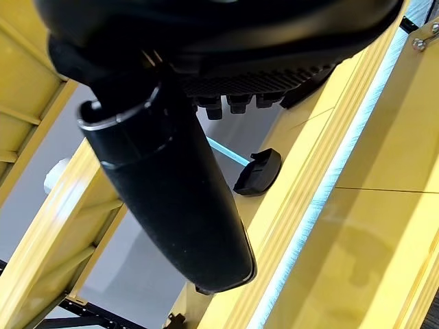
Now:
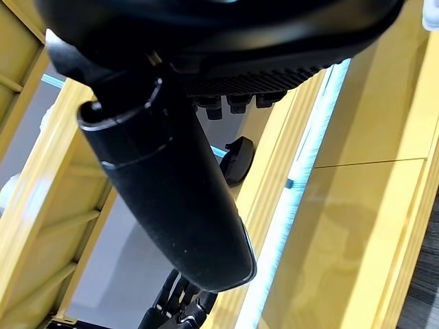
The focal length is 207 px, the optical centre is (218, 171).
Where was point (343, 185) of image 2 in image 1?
[364, 209]
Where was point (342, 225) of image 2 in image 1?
[359, 251]
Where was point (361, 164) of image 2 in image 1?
[386, 191]
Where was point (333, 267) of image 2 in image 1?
[344, 292]
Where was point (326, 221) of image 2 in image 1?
[342, 243]
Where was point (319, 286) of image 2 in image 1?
[327, 309]
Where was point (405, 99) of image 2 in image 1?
out of view
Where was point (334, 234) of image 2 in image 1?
[350, 258]
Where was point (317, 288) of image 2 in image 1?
[326, 310]
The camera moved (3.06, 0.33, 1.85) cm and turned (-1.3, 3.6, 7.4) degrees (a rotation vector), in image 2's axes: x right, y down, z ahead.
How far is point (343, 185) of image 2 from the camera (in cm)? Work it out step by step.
Same point in image 1: (364, 209)
Lens distortion: small
Without the rotation = (364, 209) rotated by (1.3, -3.6, -7.4) degrees = (348, 185)
Parallax in x = 348 - 343 = 5 px, too small to triangulate
Depth: about 72.0 cm
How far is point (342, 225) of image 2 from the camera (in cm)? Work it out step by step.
Same point in image 1: (359, 251)
Lens distortion: small
Without the rotation = (359, 251) rotated by (1.3, -3.6, -7.4) degrees = (348, 226)
Parallax in x = 348 - 342 = 6 px, too small to triangulate
Depth: about 65.6 cm
